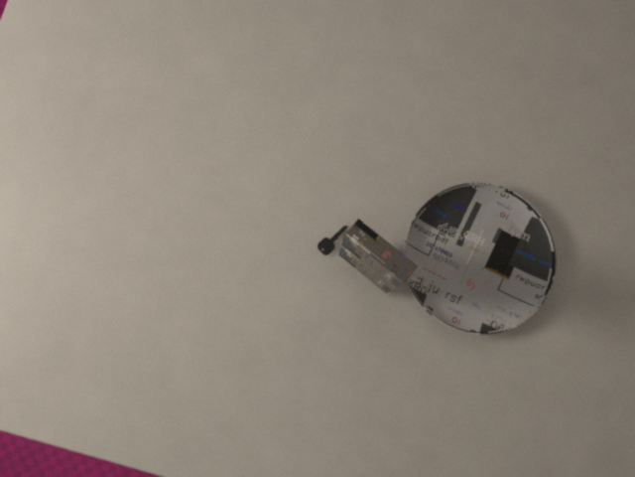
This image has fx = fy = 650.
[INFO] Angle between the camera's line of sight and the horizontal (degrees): 82
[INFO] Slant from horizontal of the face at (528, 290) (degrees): 17
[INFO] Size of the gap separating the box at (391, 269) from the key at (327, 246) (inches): 0.3
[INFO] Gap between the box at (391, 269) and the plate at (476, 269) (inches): 0.4
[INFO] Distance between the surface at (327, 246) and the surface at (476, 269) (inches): 7.3
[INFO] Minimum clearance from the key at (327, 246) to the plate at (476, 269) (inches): 2.8
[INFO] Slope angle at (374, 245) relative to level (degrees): 0
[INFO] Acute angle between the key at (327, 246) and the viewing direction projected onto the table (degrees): 45
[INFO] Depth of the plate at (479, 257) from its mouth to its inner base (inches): 0.6
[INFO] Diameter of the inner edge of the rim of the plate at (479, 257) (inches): 7.2
